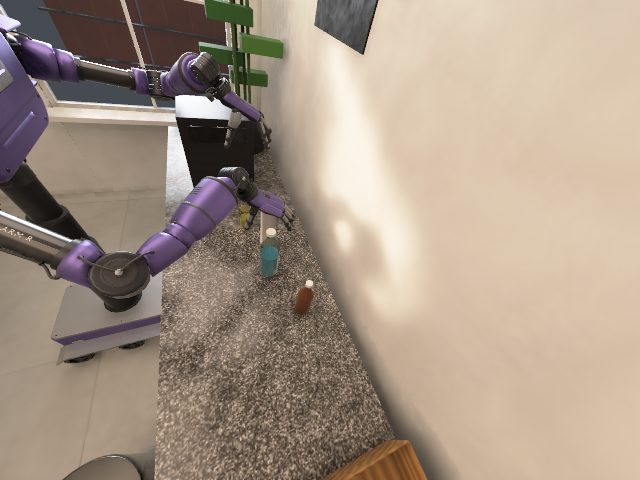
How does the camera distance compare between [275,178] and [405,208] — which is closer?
[405,208]

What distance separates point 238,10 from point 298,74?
1.572ft

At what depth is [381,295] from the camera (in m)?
0.932

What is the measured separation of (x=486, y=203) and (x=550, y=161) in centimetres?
12.7

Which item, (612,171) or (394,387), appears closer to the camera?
(612,171)

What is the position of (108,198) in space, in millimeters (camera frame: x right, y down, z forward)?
(-2260, -443, 2402)

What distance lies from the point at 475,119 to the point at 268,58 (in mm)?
1998

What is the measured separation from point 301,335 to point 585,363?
84.6 centimetres

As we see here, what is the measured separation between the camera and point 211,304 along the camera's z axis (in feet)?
3.325

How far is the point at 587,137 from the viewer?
36.1 centimetres

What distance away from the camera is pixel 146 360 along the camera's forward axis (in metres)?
1.561

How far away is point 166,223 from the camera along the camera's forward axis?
125.1 centimetres

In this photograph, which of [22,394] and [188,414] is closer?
[188,414]

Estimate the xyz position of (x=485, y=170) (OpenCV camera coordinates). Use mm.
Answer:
(371, -156, 504)

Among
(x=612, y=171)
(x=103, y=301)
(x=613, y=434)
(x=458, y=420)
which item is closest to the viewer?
(x=612, y=171)

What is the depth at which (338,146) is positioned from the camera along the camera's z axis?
41.92 inches

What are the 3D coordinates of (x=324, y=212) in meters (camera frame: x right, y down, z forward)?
(0.026, -0.162, 1.321)

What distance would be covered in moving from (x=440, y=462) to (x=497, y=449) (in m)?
0.297

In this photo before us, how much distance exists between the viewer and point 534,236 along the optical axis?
1.451 feet

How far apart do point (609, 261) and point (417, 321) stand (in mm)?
492

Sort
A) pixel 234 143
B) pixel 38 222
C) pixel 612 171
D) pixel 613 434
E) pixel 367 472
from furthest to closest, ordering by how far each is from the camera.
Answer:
pixel 234 143 → pixel 38 222 → pixel 367 472 → pixel 613 434 → pixel 612 171

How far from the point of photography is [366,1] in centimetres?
74.8

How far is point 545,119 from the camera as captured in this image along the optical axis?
40.3 centimetres
